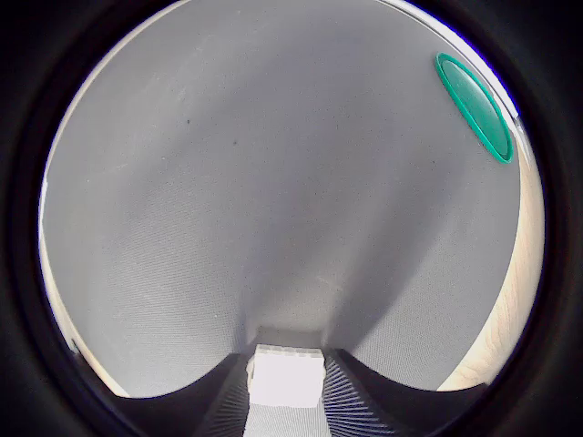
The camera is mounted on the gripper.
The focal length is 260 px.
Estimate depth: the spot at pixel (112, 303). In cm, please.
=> That's 7.6 centimetres.
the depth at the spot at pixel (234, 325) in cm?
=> Its depth is about 7.9 centimetres.
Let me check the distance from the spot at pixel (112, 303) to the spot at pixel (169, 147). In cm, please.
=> Estimated: 7.4 centimetres.
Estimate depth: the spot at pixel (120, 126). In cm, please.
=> Around 8.0 centimetres.
